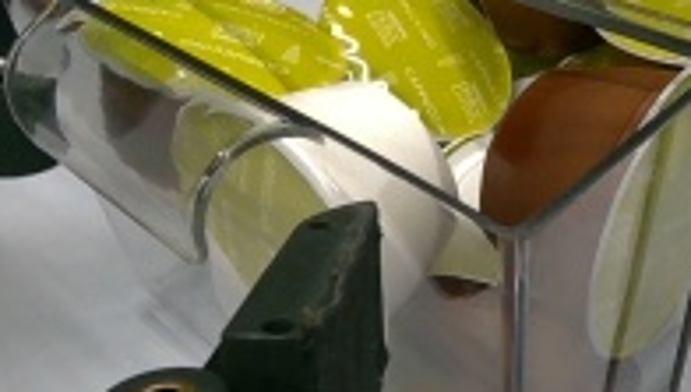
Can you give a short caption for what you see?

A dark gripper at a clear plastic container of coffee capsules with yellow-green lids.

What depth does the camera see point (664, 266) at (mm)?

102 millimetres.

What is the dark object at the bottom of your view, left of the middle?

It looks like a dark gripper finger, probably your own.

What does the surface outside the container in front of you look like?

It is a plain, pale grey or whitish surface.

